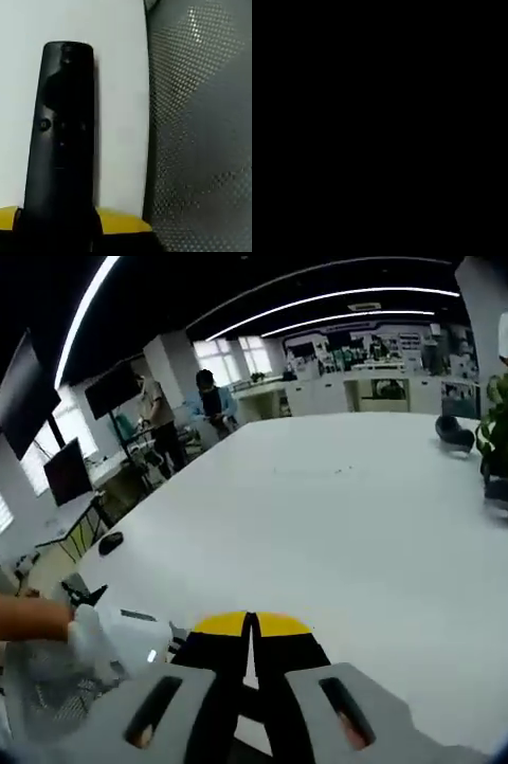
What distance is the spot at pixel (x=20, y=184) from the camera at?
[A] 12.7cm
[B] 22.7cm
A
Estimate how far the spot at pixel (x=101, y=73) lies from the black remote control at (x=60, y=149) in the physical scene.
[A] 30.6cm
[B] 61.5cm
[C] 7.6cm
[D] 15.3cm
C
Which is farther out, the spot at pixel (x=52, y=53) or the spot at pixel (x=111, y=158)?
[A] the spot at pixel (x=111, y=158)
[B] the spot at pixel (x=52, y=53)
A
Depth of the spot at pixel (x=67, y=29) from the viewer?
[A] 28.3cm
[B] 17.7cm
B
